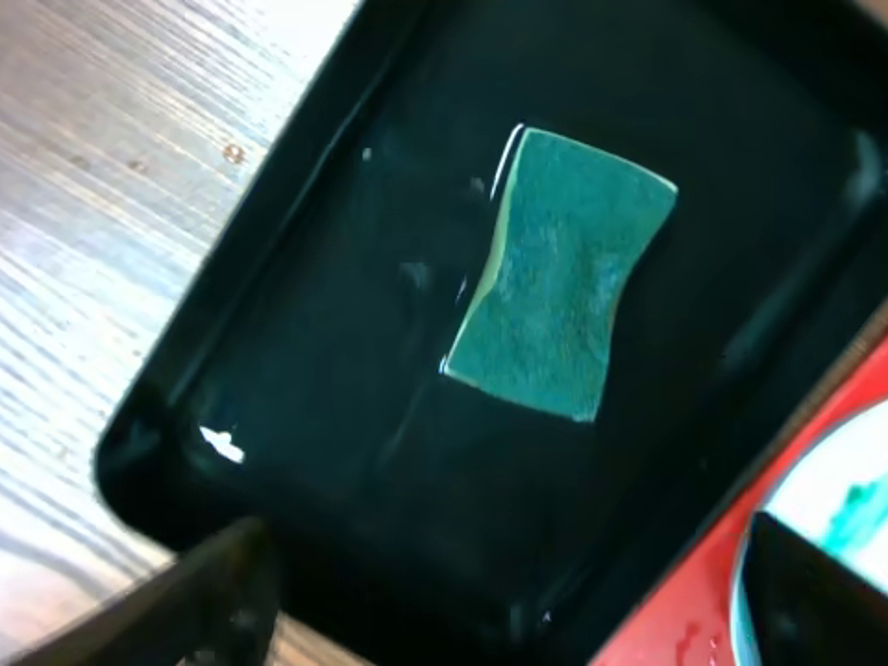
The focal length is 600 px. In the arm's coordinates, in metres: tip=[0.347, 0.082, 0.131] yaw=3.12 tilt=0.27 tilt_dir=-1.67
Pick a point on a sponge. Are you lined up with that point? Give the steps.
Sponge: pixel (587, 204)
Spot straight below the gripper: (502, 373)
Gap right in the image ≈ 0.028 m
Gap up in the image ≈ 0.057 m
Image right, in the arm's axes = (cos(yaw), sin(yaw)) = (cos(3.12), sin(3.12)) = (-1.000, 0.022)
Image up, in the arm's axes = (-sin(yaw), cos(yaw)) = (-0.022, -1.000)
Move = gap right × image right + gap up × image up = 0.028 × (-1.000, 0.022) + 0.057 × (-0.022, -1.000) = (-0.029, -0.056) m
Goal = tip + move = (0.347, 0.082) + (-0.029, -0.056) = (0.318, 0.026) m
Length of the move = √((-0.029)² + (-0.056)²) = 0.063 m
Lined up (within 0.02 m)? 0.063 ≥ 0.02, so no
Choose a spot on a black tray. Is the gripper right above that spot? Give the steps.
Black tray: pixel (483, 520)
Spot straight below the gripper: (502, 373)
Gap right in the image ≈ -0.008 m
Gap up in the image ≈ -0.069 m
Image right, in the arm's axes = (cos(yaw), sin(yaw)) = (cos(3.12), sin(3.12)) = (-1.000, 0.022)
Image up, in the arm's axes = (-sin(yaw), cos(yaw)) = (-0.022, -1.000)
Move = gap right × image right + gap up × image up = -0.008 × (-1.000, 0.022) + (-0.069) × (-0.022, -1.000) = (0.010, 0.069) m
Goal = tip + move = (0.347, 0.082) + (0.010, 0.069) = (0.357, 0.151) m
Length of the move = √(0.010² + 0.069²) = 0.070 m
Lined up (within 0.02 m)? 0.070 ≥ 0.02, so no
